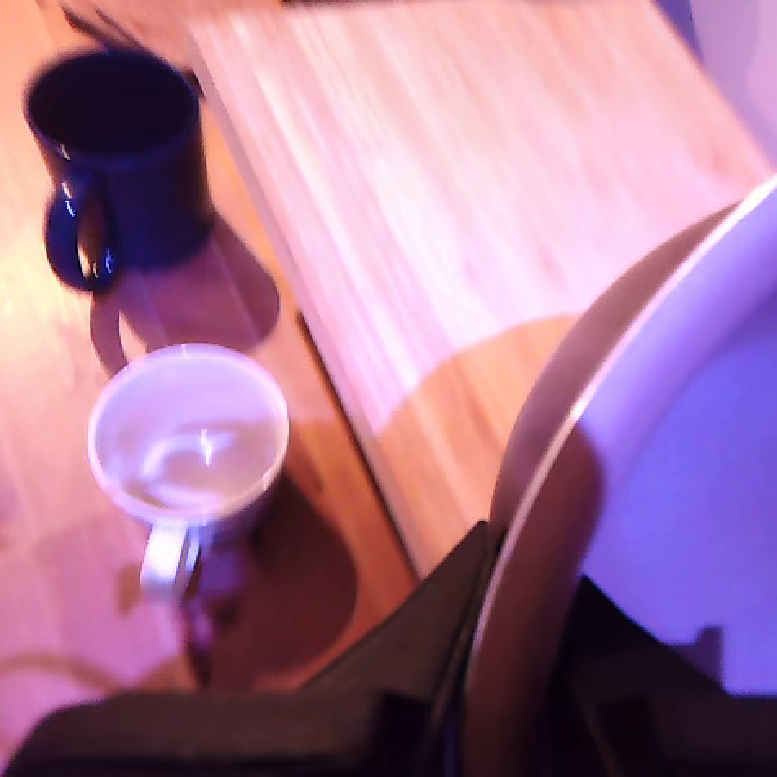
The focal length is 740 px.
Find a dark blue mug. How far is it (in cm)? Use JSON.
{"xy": [111, 116], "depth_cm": 42.1}
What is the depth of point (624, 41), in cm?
46.1
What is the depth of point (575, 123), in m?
0.416
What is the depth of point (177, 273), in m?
0.462
